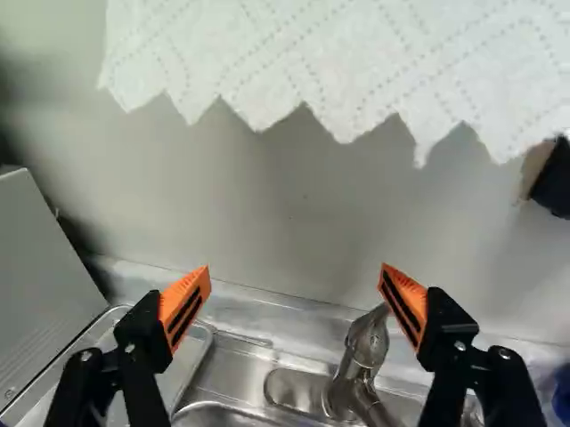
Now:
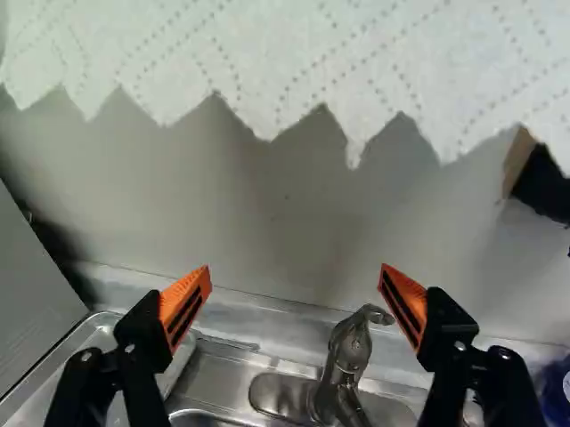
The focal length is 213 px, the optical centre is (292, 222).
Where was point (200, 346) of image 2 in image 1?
[216, 340]
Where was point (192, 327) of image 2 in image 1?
[206, 323]
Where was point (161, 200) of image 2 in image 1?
[183, 198]
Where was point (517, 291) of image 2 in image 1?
[529, 292]
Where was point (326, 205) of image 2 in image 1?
[344, 206]
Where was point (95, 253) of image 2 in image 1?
[116, 246]
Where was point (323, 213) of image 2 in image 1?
[341, 213]
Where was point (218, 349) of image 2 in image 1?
[233, 343]
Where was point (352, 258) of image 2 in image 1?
[367, 257]
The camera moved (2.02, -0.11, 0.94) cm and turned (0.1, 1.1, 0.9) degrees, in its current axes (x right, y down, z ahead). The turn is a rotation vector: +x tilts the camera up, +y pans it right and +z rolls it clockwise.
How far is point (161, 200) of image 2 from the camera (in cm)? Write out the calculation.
In image 1: (183, 198)
Lens distortion: small
Corrected for the turn = (183, 198) rotated by (-0.1, -1.1, -0.9) degrees = (177, 200)
Parallax in x = 177 − 161 = 16 px
Pixels from centre = 177 − 292 = -115 px
Depth = (focal length × move right − pixels from centre × move ahead) ÷ parallax = (213 × 2.02 − (-115) × 0.94) ÷ 16 = (430.26 − (-108.1)) ÷ 16 = 538.36 ÷ 16 = 33.6 cm
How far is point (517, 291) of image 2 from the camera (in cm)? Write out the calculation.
In image 1: (529, 292)
Lens distortion: too large to triangulate
Estimated depth ≈ 29.5 cm
